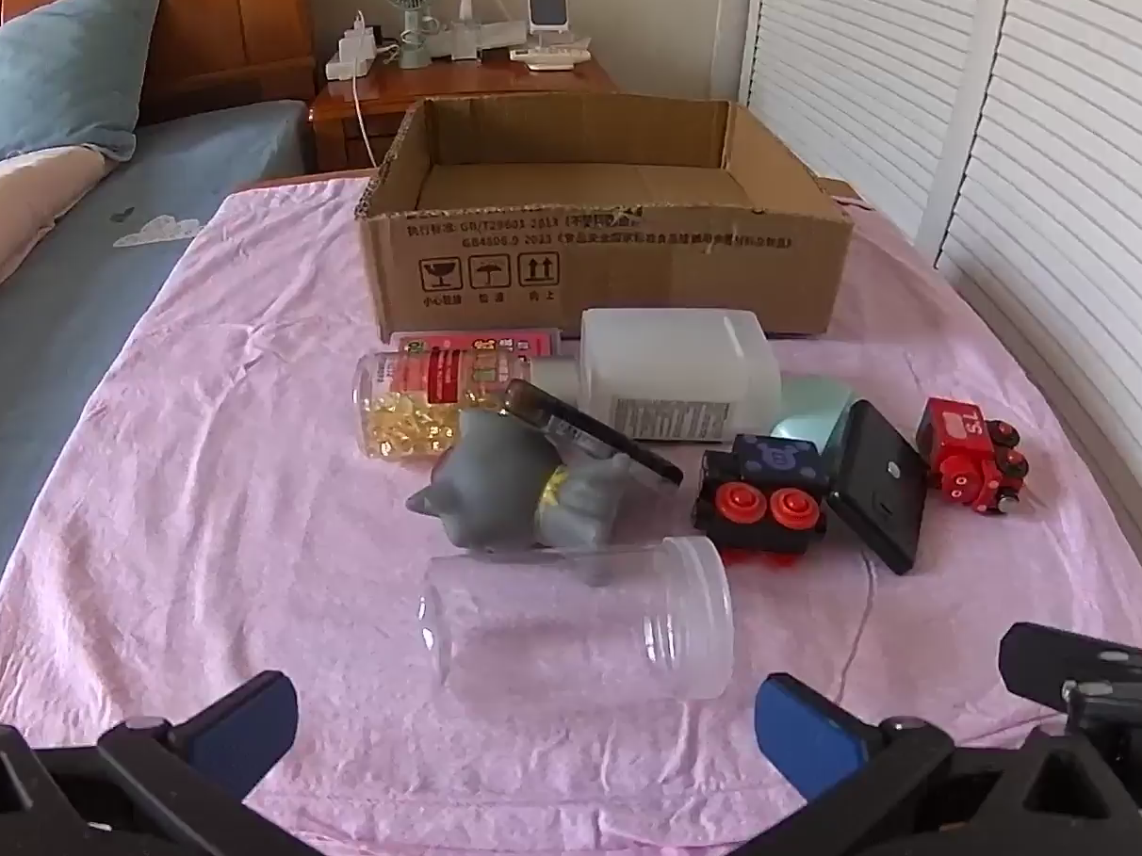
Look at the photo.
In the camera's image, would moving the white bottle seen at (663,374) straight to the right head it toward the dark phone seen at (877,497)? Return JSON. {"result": "yes"}
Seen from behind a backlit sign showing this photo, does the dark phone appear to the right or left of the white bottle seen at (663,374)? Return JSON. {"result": "left"}
